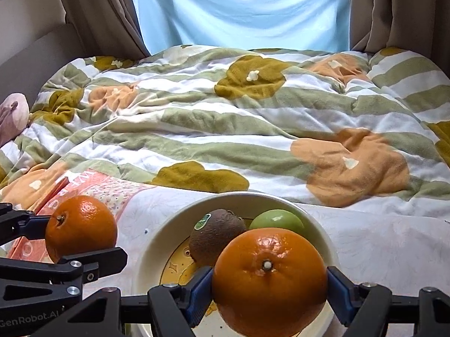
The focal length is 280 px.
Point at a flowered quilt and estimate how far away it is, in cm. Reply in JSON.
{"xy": [377, 133], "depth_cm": 66.2}
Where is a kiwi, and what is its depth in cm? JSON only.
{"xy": [218, 226], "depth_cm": 26.5}
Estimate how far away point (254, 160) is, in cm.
63.7
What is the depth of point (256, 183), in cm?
60.1
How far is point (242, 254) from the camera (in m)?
0.119
